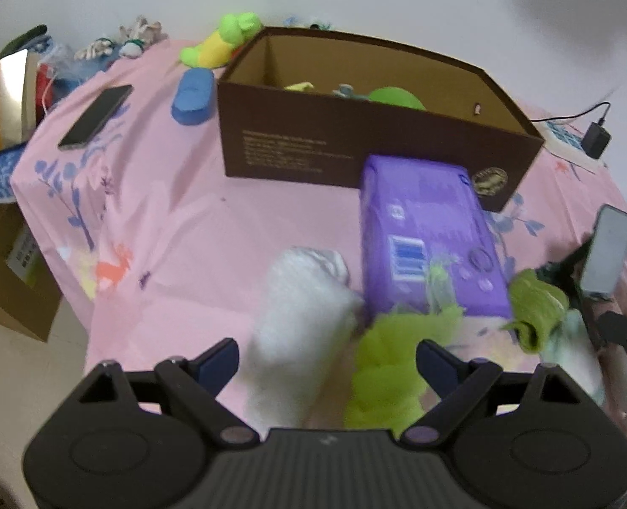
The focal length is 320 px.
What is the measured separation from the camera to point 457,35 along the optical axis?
0.513 meters

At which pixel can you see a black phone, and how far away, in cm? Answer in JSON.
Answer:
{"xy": [95, 117], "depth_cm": 40.2}

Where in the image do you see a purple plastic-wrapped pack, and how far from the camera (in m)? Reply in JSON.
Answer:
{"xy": [427, 235], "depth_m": 0.217}

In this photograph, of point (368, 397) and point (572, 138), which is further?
point (572, 138)

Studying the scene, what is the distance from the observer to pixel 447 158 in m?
0.268

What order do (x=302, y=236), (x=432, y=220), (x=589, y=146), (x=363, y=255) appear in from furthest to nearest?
(x=589, y=146), (x=302, y=236), (x=363, y=255), (x=432, y=220)

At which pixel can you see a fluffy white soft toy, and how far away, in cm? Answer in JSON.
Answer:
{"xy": [297, 319], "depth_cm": 17.4}

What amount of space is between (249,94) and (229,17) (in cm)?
36.8

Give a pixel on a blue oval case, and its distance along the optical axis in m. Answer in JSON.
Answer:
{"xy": [192, 96], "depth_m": 0.388}

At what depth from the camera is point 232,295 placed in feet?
0.799

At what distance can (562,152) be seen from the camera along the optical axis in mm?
448

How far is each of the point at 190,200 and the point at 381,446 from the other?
0.976 ft

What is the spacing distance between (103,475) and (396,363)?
0.155 meters

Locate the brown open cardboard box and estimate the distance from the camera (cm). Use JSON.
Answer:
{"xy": [363, 150], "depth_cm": 27.1}

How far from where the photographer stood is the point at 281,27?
1.135ft

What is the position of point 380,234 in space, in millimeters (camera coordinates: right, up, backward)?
(46, 14, -217)

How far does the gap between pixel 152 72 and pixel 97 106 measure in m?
0.133

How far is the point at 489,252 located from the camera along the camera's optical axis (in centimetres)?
21.0

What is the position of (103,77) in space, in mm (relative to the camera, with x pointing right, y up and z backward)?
(-441, 370, -468)

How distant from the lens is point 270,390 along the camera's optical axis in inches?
6.70

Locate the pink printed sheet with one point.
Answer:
(161, 222)

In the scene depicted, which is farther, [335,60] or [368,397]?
[335,60]

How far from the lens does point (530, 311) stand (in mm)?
208
